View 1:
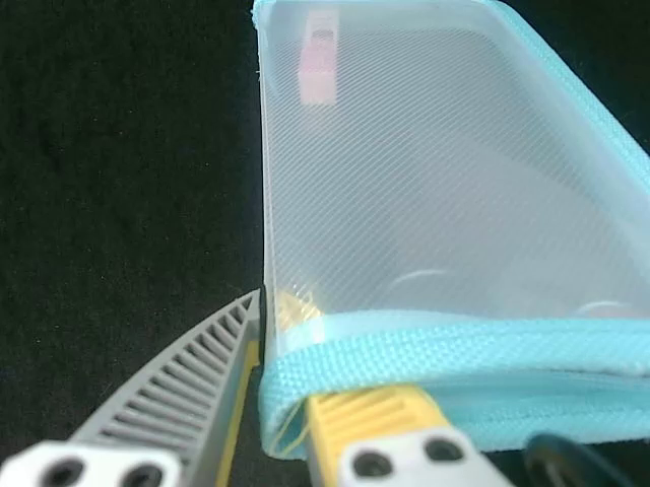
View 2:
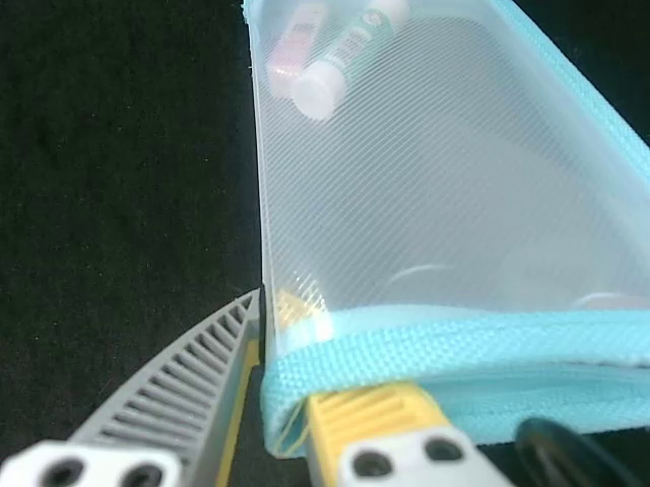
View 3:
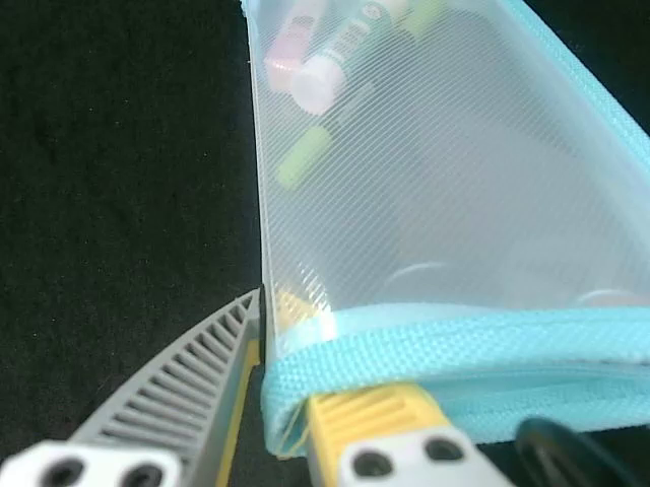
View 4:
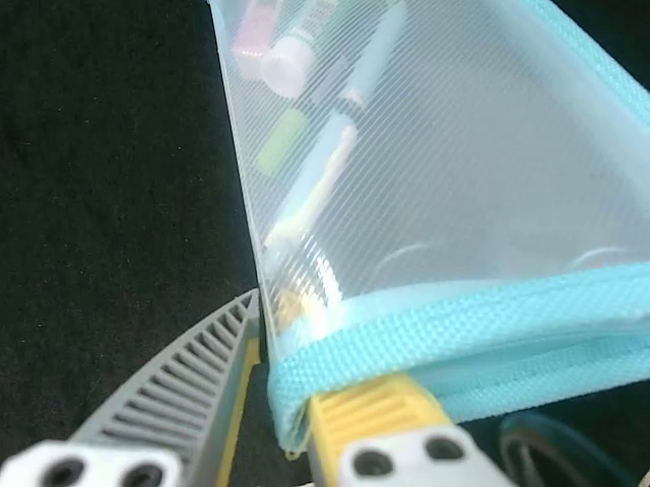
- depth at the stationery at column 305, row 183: 17.0 cm
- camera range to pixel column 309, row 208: 16.2 cm
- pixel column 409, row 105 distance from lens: 18.1 cm
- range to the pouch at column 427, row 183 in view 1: 19.7 cm
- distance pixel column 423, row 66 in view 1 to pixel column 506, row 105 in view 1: 4.5 cm
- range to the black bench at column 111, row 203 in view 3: 24.7 cm
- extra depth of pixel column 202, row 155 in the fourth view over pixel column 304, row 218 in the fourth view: 7.7 cm
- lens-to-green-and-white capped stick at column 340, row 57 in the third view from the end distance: 22.6 cm
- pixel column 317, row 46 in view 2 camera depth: 23.0 cm
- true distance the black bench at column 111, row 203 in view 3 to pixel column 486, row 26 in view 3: 20.7 cm
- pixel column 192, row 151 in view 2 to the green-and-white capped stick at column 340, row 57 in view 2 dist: 9.0 cm
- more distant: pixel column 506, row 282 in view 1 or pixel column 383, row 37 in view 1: pixel column 383, row 37 in view 1
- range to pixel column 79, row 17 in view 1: 24.4 cm
